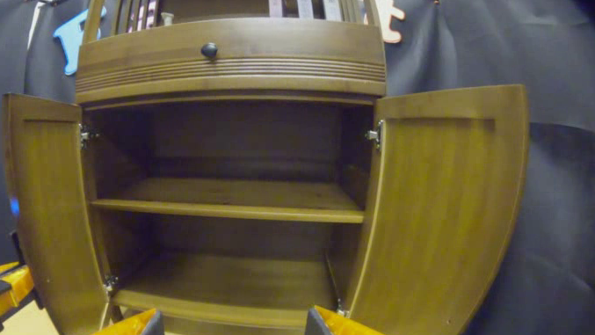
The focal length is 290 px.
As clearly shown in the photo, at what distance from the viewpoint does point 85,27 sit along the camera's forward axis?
397 mm

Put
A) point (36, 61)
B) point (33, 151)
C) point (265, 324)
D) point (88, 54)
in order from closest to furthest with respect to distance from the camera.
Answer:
point (33, 151) < point (88, 54) < point (265, 324) < point (36, 61)

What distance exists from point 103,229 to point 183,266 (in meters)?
0.314

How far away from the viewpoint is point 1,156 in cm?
59.9

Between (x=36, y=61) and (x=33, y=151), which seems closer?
(x=33, y=151)

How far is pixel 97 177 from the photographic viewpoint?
0.484 m

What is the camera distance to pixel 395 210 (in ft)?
1.301

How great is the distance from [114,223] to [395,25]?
128.3cm

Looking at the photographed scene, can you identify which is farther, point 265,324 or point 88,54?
point 265,324

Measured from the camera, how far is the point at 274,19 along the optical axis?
1.382 feet

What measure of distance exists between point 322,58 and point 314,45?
0.099 feet

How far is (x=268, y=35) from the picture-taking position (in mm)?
423

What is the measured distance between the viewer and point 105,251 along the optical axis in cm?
49.6

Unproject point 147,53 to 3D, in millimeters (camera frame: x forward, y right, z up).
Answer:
(406, -246, 242)

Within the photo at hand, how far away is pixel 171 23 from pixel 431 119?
2.692 ft

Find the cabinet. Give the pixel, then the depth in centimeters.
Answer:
[231, 146], 82.6 centimeters

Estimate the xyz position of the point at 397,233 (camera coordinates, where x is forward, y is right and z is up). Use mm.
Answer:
(384, 151, -102)

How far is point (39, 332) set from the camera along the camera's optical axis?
352 mm
